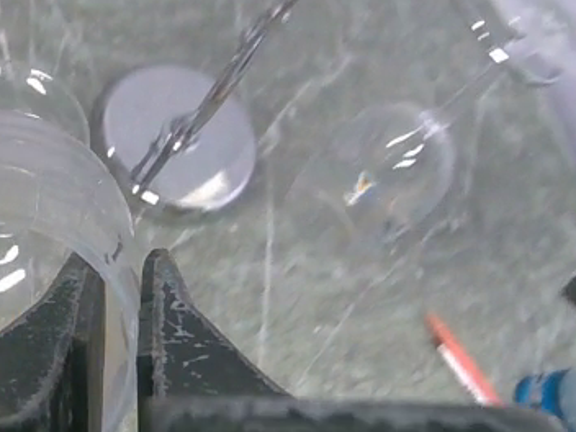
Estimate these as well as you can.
What's the distance from my viewpoint to pixel (87, 339)? Give it in centimeters.
=> 9.3
What's the distance from my viewpoint to pixel (450, 136)? Give it in centimeters.
=> 77.0
What's the distance from my viewpoint to pixel (370, 409)? Give it in centimeters.
=> 3.6
What's the distance from my viewpoint to pixel (324, 315)? Give it in centimeters.
=> 61.5
